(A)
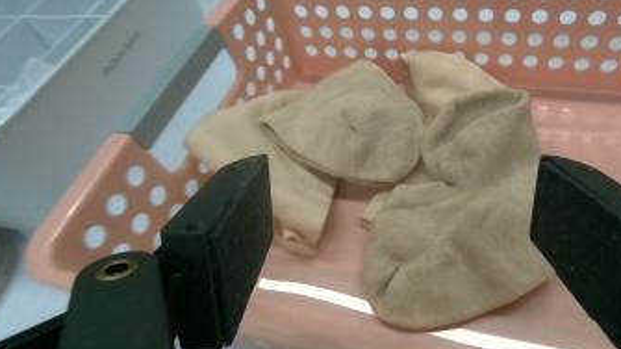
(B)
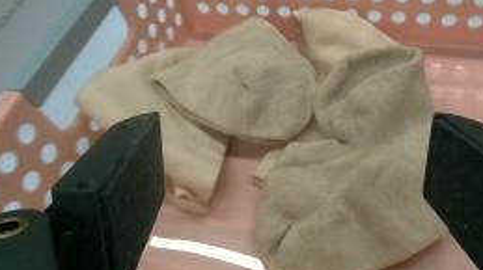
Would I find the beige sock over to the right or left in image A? Right
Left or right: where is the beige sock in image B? Right
